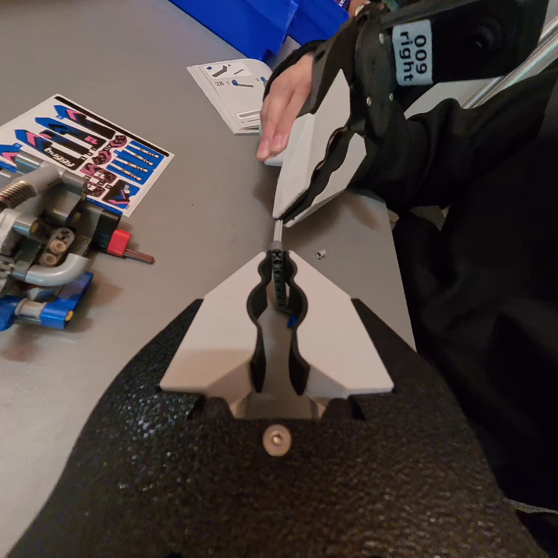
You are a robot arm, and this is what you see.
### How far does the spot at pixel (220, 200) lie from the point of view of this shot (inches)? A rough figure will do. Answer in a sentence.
The spot at pixel (220, 200) appears at a camera distance of 8 inches.

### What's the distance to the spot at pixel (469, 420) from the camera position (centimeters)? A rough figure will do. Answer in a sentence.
Along the camera's viewing axis, the spot at pixel (469, 420) is 26 centimeters out.

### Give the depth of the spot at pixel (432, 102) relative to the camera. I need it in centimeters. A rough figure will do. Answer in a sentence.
The spot at pixel (432, 102) is at a depth of 271 centimeters.

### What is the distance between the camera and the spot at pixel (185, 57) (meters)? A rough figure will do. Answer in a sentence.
The range from the camera to the spot at pixel (185, 57) is 0.28 meters.

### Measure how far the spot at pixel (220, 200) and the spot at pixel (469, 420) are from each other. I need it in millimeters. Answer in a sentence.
Going straight from the spot at pixel (220, 200) to the spot at pixel (469, 420) covers 354 millimeters.

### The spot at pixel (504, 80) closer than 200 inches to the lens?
Yes

